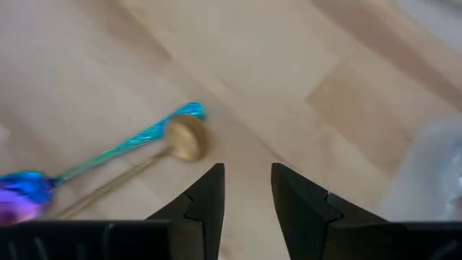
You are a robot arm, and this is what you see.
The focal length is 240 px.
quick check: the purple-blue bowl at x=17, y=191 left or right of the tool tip Left.
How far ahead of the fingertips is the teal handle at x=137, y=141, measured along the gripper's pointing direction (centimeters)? 8.2 centimeters.
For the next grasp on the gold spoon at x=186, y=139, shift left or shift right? Left.
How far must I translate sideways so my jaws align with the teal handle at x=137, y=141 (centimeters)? Left 8.6 centimeters.
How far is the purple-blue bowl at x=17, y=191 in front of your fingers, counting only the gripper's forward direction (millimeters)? 55 millimeters.
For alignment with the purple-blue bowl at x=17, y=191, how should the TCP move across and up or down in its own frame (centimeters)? Left 17.3 centimeters, then down 5.1 centimeters.
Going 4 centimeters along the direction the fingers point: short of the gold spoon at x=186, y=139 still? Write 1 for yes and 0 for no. 1
